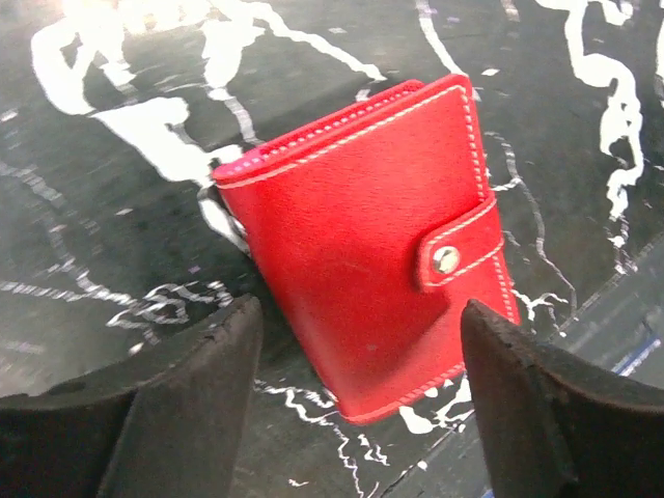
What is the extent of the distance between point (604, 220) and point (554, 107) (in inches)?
2.66

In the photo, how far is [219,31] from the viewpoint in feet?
0.404

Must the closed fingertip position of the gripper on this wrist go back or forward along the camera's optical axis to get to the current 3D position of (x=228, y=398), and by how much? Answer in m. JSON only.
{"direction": "back", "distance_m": 0.031}

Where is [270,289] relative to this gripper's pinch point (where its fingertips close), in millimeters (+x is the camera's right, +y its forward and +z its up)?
(-30, 6, 5)

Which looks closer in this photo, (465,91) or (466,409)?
(465,91)

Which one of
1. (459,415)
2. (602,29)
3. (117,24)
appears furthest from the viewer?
(459,415)

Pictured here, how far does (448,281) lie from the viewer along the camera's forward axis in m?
0.146

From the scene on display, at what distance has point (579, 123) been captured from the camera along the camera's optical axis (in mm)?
178

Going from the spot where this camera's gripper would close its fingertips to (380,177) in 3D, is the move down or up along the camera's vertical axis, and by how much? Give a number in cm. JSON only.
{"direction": "up", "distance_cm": 3.9}

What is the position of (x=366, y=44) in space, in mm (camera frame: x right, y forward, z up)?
(11, 138, 63)

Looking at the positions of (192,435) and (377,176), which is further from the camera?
(377,176)

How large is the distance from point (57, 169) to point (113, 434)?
0.272ft

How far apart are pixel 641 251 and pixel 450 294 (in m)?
0.141

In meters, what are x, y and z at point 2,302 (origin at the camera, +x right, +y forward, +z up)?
(-0.089, 0.128, -0.015)

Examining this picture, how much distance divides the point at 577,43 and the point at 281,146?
0.409 feet

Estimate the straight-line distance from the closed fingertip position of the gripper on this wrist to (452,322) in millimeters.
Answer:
36

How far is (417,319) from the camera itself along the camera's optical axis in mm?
151

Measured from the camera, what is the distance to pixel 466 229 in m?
0.139

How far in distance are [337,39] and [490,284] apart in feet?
0.316

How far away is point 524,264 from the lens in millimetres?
193

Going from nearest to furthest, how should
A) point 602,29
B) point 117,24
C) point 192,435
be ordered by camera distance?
point 192,435 < point 117,24 < point 602,29

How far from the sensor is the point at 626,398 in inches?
2.48

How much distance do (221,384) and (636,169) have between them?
0.204 meters

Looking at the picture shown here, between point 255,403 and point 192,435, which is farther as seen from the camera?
point 255,403

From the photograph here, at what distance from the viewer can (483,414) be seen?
0.120m

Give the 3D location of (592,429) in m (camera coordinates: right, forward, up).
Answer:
(0.038, 0.061, -0.026)

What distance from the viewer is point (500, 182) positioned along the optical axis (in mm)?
173
